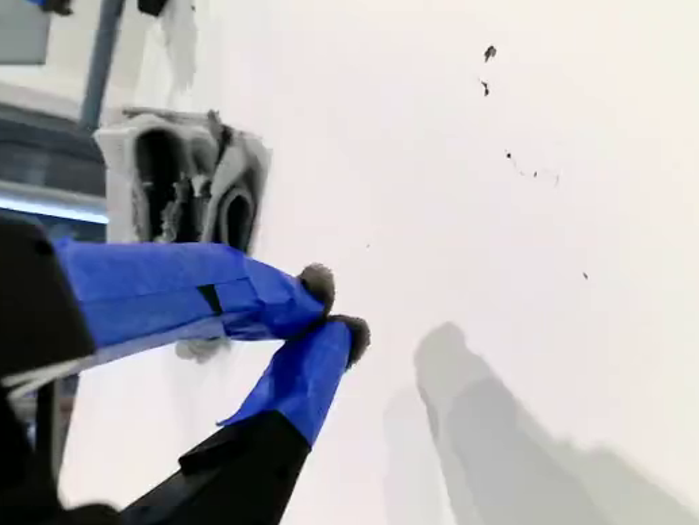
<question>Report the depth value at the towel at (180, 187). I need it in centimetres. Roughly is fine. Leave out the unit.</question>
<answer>33</answer>
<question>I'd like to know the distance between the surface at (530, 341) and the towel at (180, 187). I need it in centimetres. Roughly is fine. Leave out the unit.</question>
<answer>24</answer>
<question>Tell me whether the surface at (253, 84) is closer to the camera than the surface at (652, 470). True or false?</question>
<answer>False.</answer>
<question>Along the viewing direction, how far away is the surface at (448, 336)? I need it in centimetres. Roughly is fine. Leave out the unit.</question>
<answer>15</answer>
